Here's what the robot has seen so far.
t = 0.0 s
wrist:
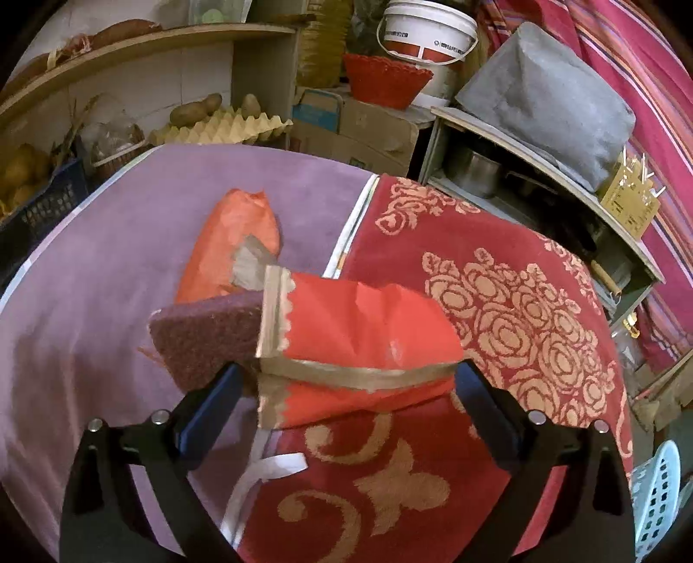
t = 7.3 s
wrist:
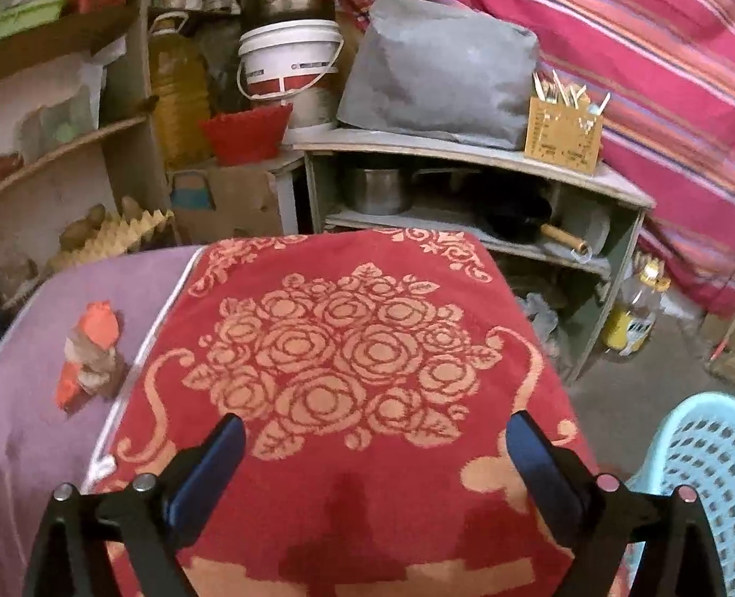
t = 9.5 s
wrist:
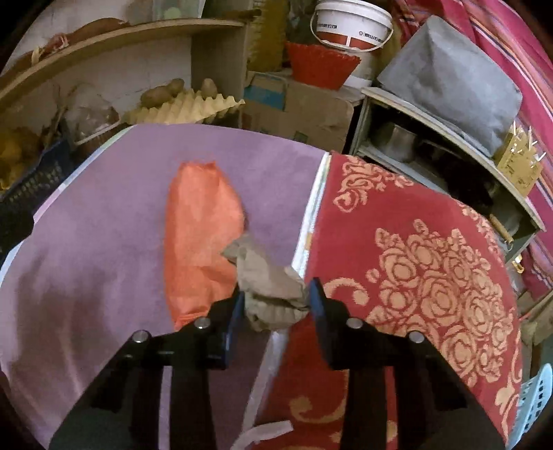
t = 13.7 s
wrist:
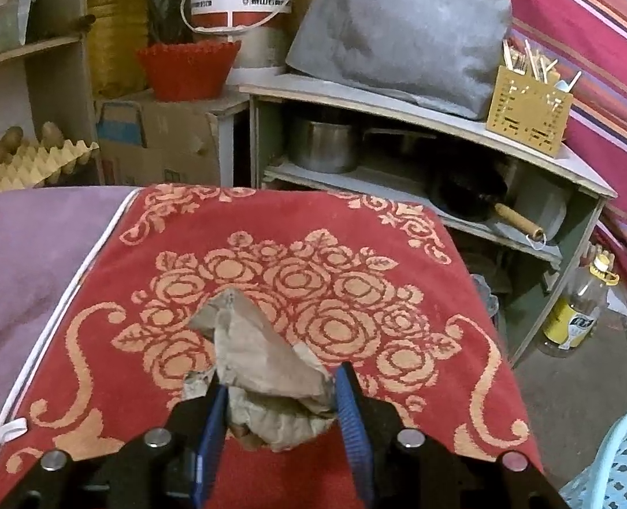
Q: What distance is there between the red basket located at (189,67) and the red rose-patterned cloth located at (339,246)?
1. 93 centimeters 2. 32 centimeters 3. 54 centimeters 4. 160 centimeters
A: 3
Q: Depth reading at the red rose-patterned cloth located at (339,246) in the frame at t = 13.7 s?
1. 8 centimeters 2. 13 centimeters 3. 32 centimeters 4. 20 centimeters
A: 3
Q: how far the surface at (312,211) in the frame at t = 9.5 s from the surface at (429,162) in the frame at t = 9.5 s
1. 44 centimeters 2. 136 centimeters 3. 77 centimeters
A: 3
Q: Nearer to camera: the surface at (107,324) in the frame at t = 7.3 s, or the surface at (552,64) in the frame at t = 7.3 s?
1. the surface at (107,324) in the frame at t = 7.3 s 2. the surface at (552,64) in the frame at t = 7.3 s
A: 1
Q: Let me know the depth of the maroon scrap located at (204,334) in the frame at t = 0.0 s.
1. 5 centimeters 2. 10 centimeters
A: 2
